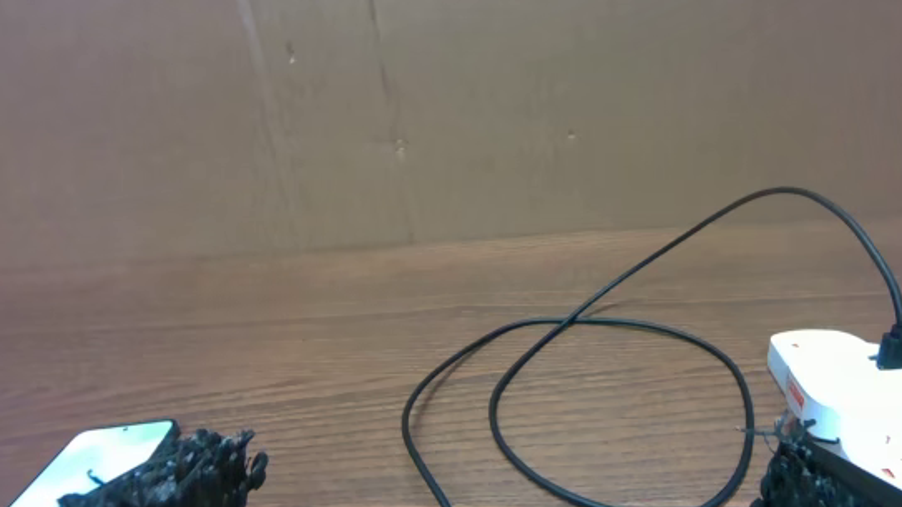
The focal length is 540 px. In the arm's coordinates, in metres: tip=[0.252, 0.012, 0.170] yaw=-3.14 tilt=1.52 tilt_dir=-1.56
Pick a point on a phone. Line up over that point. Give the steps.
Phone: pixel (107, 451)
Where the gripper would land: below the image
Offset right in the image ≈ -0.297 m
Offset up in the image ≈ 0.196 m
Image right, in the arm's axes = (cos(yaw), sin(yaw)) = (cos(-3.14), sin(-3.14)) = (-1.000, -0.002)
Image up, in the arm's axes = (-sin(yaw), cos(yaw)) = (0.002, -1.000)
Move = offset right × image right + offset up × image up = -0.297 × (-1.000, -0.002) + 0.196 × (0.002, -1.000) = (0.297, -0.195) m
New position = tip + move = (0.252, 0.012) + (0.297, -0.195) = (0.549, -0.183) m
Distance to move = √(0.297² + (-0.195)²) = 0.355 m
Lined up to begin with (within 0.02 m)? 0.355 ≥ 0.02, so no
